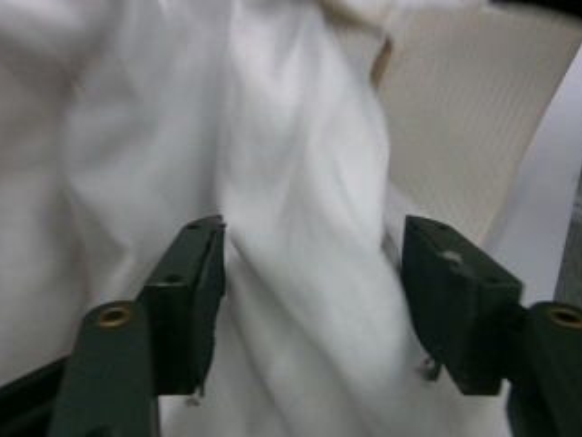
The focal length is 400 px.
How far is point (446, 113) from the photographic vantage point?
18.4 centimetres

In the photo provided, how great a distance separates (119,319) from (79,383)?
1.4 cm

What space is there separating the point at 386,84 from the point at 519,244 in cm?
11.1

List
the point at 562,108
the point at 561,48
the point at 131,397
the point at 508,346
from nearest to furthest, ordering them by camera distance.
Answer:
the point at 131,397 < the point at 508,346 < the point at 561,48 < the point at 562,108

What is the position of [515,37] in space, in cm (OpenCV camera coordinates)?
(9.6, -7.7, 17.0)

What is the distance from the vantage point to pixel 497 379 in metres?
0.07

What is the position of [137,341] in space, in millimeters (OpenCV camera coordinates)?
(-23, 19, 59)

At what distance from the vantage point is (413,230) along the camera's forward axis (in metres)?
0.10

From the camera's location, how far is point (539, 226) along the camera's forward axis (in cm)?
22.1

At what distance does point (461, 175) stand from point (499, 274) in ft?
0.40

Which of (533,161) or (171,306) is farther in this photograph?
(533,161)

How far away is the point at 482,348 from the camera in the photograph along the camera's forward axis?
0.236 feet

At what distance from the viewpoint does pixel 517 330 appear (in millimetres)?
69

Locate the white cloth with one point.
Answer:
[297, 182]

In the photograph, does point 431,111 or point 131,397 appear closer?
point 131,397

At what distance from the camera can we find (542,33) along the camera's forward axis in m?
0.17

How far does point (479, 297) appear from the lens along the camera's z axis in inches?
2.76

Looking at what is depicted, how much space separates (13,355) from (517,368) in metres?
0.19
